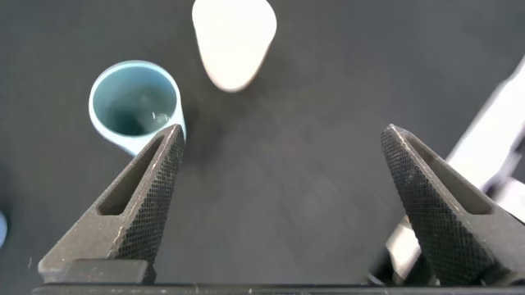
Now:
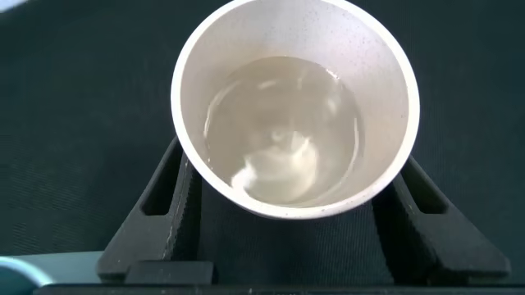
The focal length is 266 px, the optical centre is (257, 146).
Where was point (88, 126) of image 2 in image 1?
[112, 45]
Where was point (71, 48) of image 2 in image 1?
out of view
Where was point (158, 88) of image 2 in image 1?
[155, 21]
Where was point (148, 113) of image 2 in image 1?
[151, 36]
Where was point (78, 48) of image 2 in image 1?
out of view
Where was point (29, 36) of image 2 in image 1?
out of view
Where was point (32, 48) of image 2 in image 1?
out of view
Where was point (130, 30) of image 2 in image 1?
out of view
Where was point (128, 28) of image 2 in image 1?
out of view
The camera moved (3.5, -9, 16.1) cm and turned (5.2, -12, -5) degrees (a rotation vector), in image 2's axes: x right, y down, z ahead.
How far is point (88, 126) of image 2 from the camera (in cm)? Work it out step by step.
In image 1: (112, 45)
Lens distortion: small
Corrected for the turn = (112, 45) rotated by (-5.2, 12, 5) degrees = (188, 70)
Shift in x = 188 − 88 = 100 px
Pixels from centre = 188 − 257 = -69 px
Depth = (focal length × move right − pixels from centre × move ahead) ÷ shift = (266 × 3.5 − (-69) × 16.1) ÷ 100 = (931 − (-1110.9)) ÷ 100 = 2041.9 ÷ 100 = 20.4 cm
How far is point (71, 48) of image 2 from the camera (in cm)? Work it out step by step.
In image 1: out of view, so can't triangulate
Depth ≈ 23.1 cm
